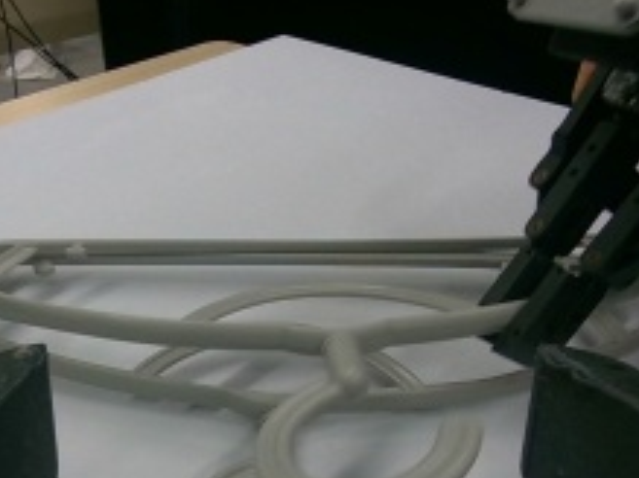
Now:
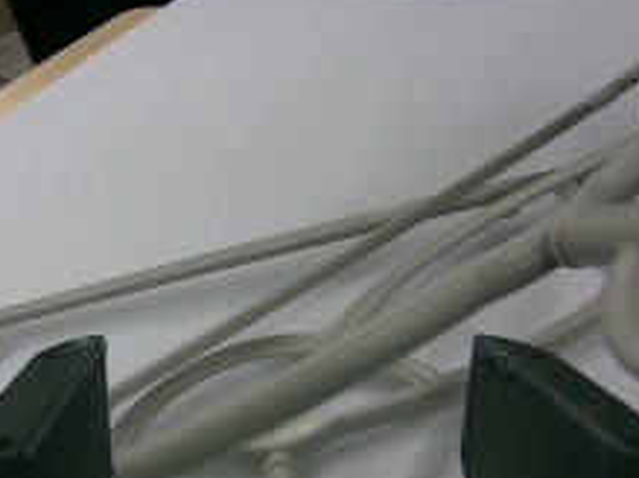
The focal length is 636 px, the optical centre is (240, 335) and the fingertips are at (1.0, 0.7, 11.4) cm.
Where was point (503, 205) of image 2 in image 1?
[491, 256]
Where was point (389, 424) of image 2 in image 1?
[375, 413]
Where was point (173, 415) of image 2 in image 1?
[190, 367]
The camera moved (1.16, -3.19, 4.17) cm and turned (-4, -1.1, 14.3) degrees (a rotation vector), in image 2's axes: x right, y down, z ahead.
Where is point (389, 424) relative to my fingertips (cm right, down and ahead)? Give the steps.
Match in image 1: (375, 413)
Lens distortion: small
Corrected for the turn = (375, 413) rotated by (4, 1.1, -14.3) degrees = (397, 332)
Shift in y = 332 - 424 = -92 px
Pixels from centre = 332 - 335 = -3 px
Depth = (focal length * move down - pixels from centre * move ahead) / shift = (636 * (-3.19) - (-3) * 4.17) / (-92) = (-2028.84 - (-12.51)) / (-92) = -2016.33 / (-92) = 21.9 cm
Right of the camera = (x - centre x) * depth / focal length = (389 - 240) * 21.9 / 636 = 5.1 cm
Down from the camera = (y - centre y) * depth / focal length = (424 - 335) * 21.9 / 636 = 3.1 cm
From the fingertips = (right, down, depth) - fingertips = (5.1, 3.1, 21.9) - (1.0, 0.7, 11.4) = (4.1, 2.4, 10.5) cm
Between the fingers? no
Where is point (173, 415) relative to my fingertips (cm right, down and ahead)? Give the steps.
Match in image 1: (190, 367)
Lens distortion: small
Corrected for the turn = (190, 367) rotated by (4, 1.1, -14.3) degrees = (206, 333)
Shift in y = 333 - 415 = -82 px
Pixels from centre = 333 - 335 = -2 px
Depth = (focal length * move down - pixels from centre * move ahead) / shift = (636 * (-3.19) - (-2) * 4.17) / (-82) = (-2028.84 - (-8.34)) / (-82) = -2020.5 / (-82) = 24.6 cm
Right of the camera = (x - centre x) * depth / focal length = (173 - 240) * 24.6 / 636 = -2.6 cm
Down from the camera = (y - centre y) * depth / focal length = (415 - 335) * 24.6 / 636 = 3.1 cm
From the fingertips = (right, down, depth) - fingertips = (-2.6, 3.1, 24.6) - (1.0, 0.7, 11.4) = (-3.6, 2.4, 13.2) cm
Between the fingers? no
